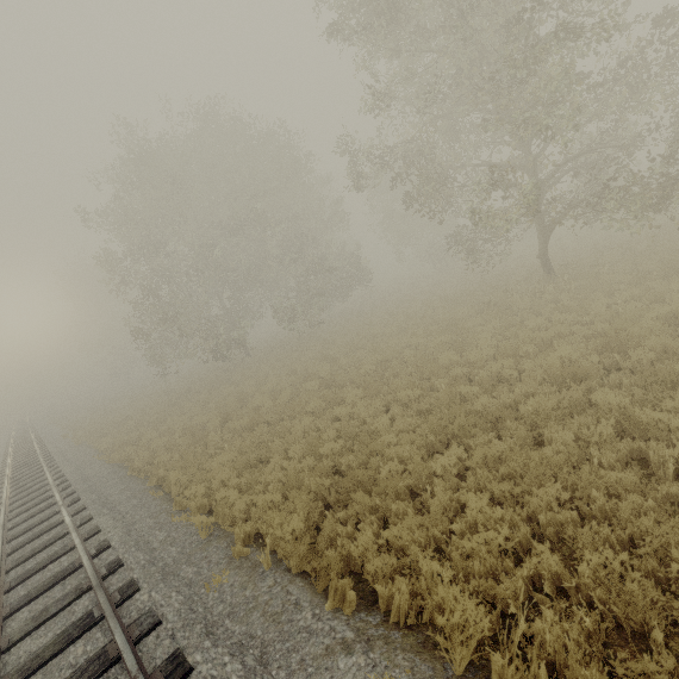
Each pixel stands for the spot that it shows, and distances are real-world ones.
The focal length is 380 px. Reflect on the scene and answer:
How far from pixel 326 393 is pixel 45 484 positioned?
40.5 ft

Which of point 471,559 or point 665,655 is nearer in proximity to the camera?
point 665,655

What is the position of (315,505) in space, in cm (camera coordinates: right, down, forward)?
(-46, 308, 698)

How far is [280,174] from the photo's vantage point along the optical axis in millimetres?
26439

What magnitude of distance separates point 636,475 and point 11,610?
1079 centimetres

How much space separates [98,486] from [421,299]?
20.6m

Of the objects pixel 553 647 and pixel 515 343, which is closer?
pixel 553 647

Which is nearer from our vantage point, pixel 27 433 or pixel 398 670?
pixel 398 670

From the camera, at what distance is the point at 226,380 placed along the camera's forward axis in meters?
23.9

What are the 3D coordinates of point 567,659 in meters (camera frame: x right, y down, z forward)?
(2.21, 3.12, 3.72)

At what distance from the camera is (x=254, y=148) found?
84.2 feet

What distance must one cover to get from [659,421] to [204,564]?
784 cm

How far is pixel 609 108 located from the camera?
14.0 m

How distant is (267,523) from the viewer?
7.15 m

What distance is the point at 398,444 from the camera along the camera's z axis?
28.6ft

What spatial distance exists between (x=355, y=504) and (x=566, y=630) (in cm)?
350

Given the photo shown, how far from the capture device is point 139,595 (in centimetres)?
604

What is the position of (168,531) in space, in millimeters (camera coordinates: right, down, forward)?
(-3687, 4145, 7996)

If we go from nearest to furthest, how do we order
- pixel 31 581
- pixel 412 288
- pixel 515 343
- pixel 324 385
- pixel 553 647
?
pixel 553 647, pixel 31 581, pixel 515 343, pixel 324 385, pixel 412 288

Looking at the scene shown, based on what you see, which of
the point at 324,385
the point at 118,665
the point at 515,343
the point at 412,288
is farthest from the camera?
the point at 412,288

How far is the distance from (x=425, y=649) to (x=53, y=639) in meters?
5.77

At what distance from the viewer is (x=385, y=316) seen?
2510 cm

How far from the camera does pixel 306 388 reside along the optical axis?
50.8ft
